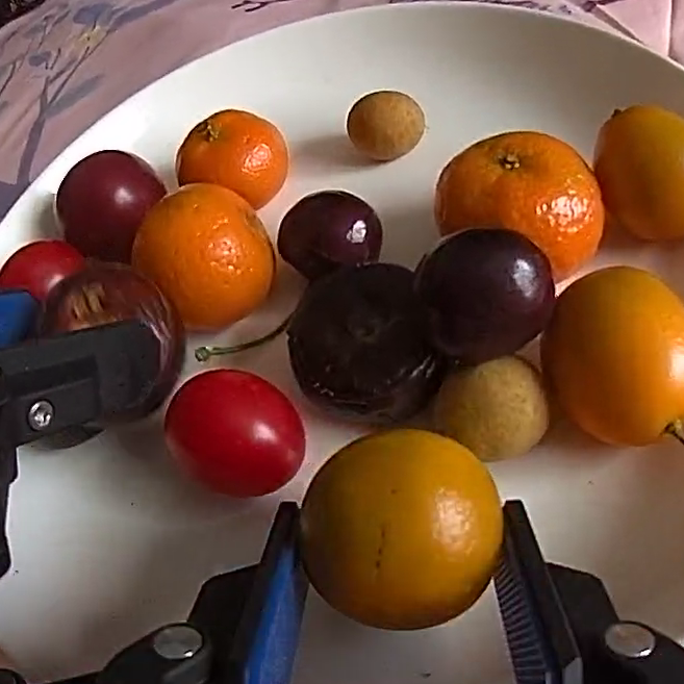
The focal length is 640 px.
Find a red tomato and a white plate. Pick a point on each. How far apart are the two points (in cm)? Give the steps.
Red tomato: pixel (232, 428), depth: about 13.5 cm
White plate: pixel (116, 541), depth: about 15.0 cm
Offset across the image: about 5.0 cm
Depth offset = 15.0 - 13.5 = 1.5 cm
Distance = sqrt(offset across the image^2 + depth offset^2) = sqrt(5.0^2 + 1.5^2) = 5.2 cm
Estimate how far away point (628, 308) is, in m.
0.127
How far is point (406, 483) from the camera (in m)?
0.104
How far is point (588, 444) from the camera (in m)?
0.146
